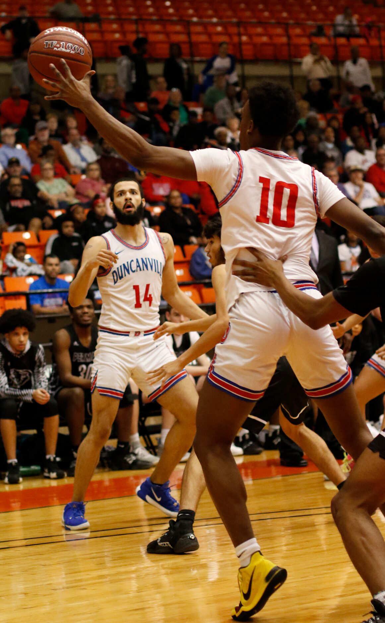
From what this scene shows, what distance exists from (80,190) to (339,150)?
246 inches

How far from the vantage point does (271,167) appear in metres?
3.26

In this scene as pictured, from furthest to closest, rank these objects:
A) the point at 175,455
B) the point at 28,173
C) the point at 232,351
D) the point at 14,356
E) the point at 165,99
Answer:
the point at 165,99 > the point at 28,173 > the point at 14,356 > the point at 175,455 > the point at 232,351

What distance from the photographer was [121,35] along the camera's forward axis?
17.0m

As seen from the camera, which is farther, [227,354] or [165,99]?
[165,99]

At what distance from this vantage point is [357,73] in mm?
17938

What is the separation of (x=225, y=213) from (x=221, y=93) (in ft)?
43.5

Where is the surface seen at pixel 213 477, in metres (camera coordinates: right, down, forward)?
(0.09, 0.71, 3.22)

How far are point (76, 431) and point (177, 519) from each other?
3.38m

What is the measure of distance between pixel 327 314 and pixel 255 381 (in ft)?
1.44

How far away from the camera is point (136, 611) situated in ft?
11.1

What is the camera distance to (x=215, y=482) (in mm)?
3213

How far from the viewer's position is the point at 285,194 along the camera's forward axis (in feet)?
10.7

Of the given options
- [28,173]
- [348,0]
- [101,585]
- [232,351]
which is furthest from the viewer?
[348,0]

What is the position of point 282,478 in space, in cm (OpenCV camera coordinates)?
(80, 149, 675)

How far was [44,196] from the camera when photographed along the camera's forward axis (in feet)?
38.1

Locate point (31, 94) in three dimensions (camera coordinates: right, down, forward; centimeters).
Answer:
(-316, -424, 1478)

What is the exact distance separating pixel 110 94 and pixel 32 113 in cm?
165

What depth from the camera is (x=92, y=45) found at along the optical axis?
1627 cm

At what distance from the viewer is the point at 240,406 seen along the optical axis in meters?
3.21

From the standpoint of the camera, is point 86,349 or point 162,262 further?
point 86,349

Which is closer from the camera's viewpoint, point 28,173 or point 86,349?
point 86,349

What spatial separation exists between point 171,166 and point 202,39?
16010mm
